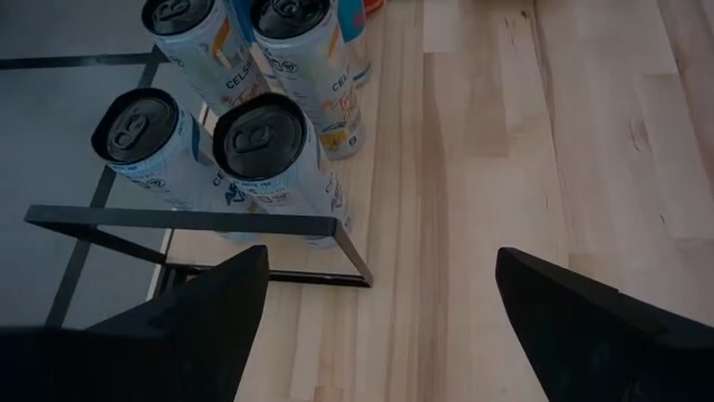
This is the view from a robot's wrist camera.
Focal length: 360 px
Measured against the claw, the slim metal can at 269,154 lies left.
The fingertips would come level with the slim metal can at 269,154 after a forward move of 9.2cm.
